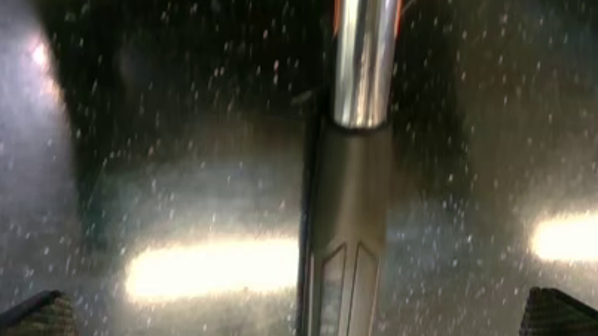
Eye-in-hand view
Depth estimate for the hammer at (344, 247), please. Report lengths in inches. ~4.5 inches.
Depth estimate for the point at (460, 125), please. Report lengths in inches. ~4.3 inches.
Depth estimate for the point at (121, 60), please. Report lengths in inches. ~3.7 inches.
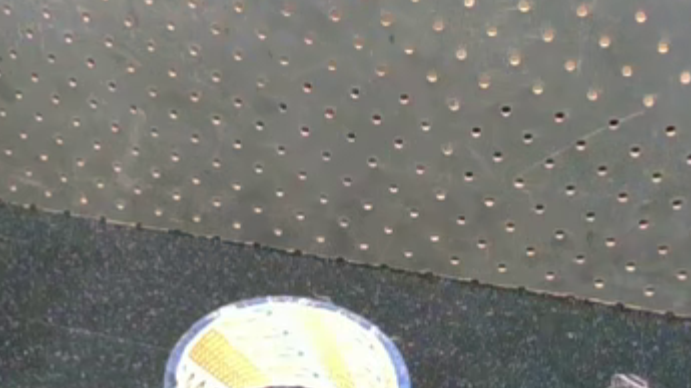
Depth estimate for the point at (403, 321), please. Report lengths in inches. ~13.8 inches.
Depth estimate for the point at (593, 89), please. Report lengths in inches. ~12.7 inches.
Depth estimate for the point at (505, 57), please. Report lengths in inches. ~12.8 inches.
